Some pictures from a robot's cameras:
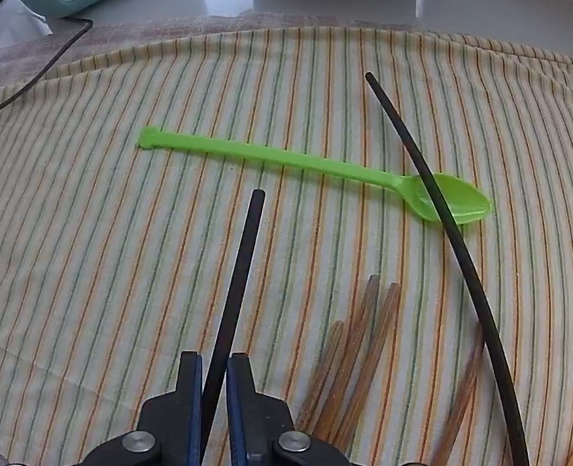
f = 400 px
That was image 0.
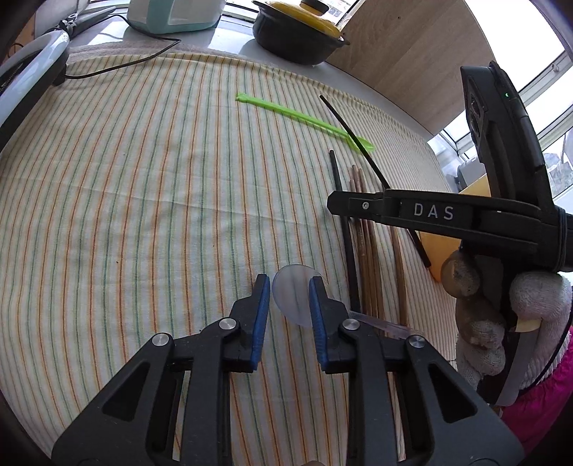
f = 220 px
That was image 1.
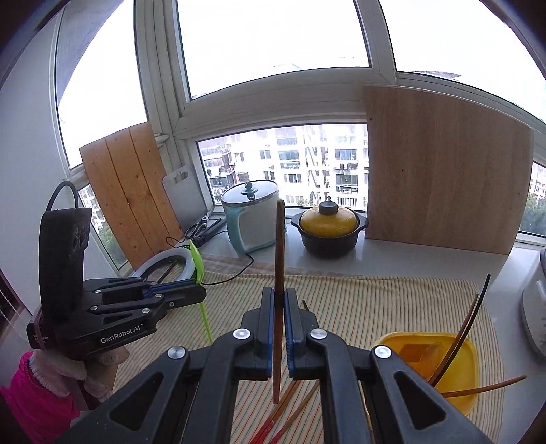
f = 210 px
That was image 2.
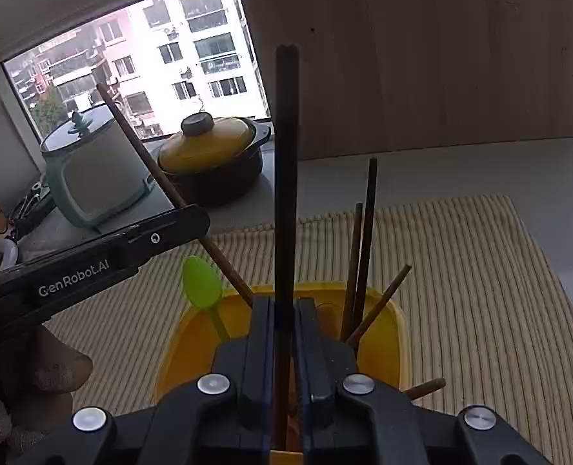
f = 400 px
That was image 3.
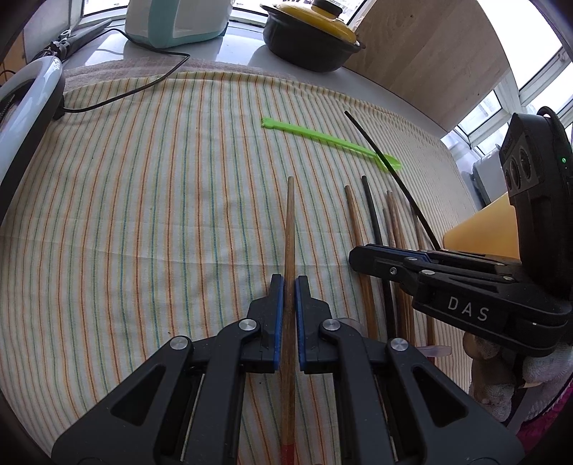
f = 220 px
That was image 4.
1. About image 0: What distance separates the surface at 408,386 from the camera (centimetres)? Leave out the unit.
14.1
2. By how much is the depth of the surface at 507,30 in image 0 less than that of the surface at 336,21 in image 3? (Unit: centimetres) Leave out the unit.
23.6
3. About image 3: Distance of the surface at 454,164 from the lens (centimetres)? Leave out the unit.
53.9
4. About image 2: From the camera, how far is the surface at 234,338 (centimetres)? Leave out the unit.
7.7
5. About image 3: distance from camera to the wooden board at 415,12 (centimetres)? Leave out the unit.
45.7
